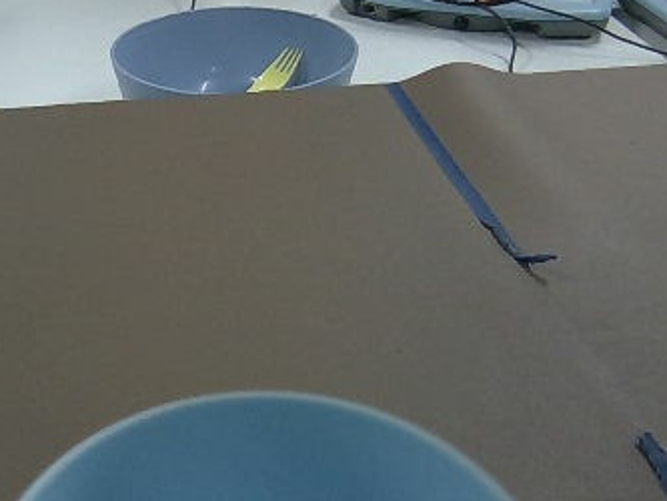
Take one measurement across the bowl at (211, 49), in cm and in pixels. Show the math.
True size ≈ 19.7 cm
Opposite edges: (111, 56), (355, 43)
Size in the image = √((355 − 111)² + (56 − 43)²) = 244 px
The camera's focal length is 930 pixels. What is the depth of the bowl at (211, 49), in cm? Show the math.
Distance = focal length × true size / size in the image = 930 × 19.7 / 244 = 75.1 cm
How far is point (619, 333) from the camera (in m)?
0.420
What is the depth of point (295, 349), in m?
0.417
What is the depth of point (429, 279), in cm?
45.8
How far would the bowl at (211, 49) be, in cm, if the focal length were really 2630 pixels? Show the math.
Distance = focal length × true size / size in the image = 2630 × 19.7 / 244 = 212.3 cm
